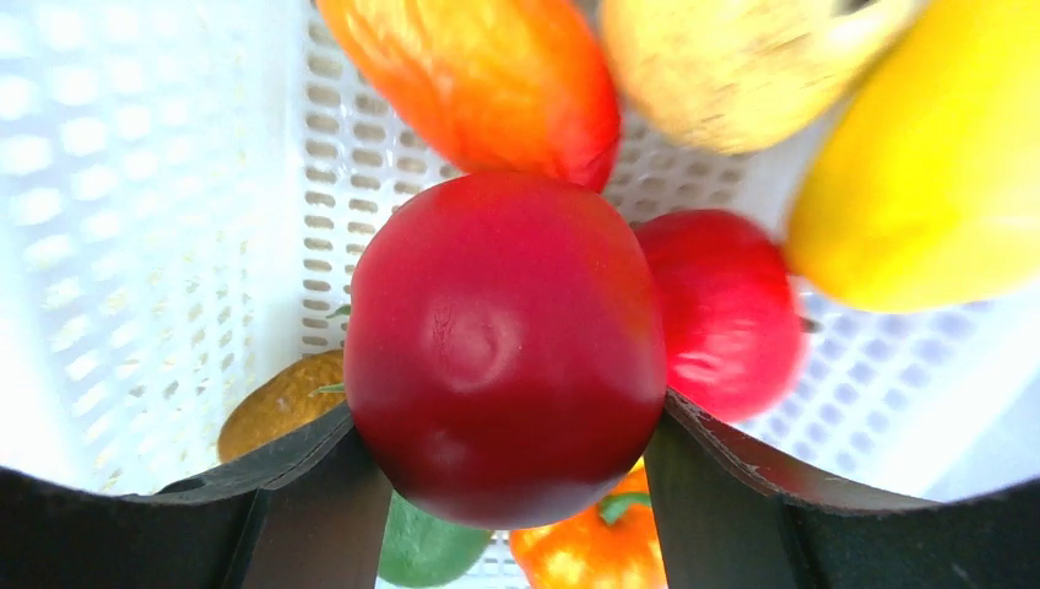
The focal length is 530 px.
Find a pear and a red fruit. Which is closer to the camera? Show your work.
Pear: at (731, 68), depth ≈ 11.9 cm
Red fruit: at (503, 355), depth ≈ 8.9 cm
Depths: 8.9 < 11.9
Answer: red fruit
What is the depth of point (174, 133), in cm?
13.6
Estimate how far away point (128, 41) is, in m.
0.11
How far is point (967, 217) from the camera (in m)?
0.12
